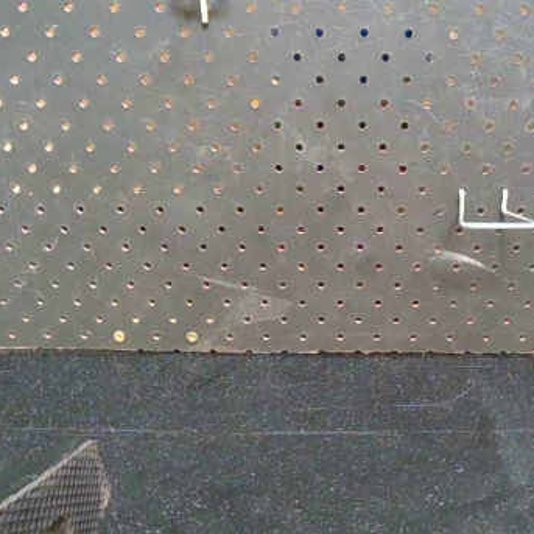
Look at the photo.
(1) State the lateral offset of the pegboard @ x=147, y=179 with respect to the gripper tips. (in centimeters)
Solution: That's 13.5 centimeters to the left.
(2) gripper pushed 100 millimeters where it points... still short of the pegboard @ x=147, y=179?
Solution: yes
